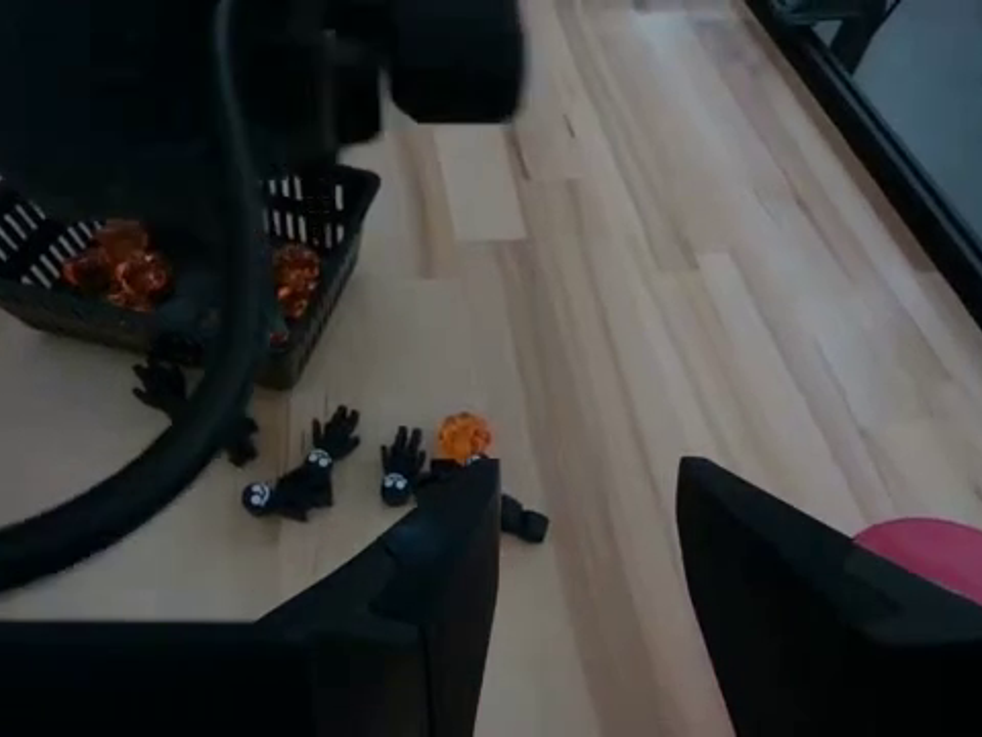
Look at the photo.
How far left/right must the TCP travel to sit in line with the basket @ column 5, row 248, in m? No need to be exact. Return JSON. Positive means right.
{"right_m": -0.24}

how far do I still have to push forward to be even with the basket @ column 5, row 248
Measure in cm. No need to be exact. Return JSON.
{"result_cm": 19}

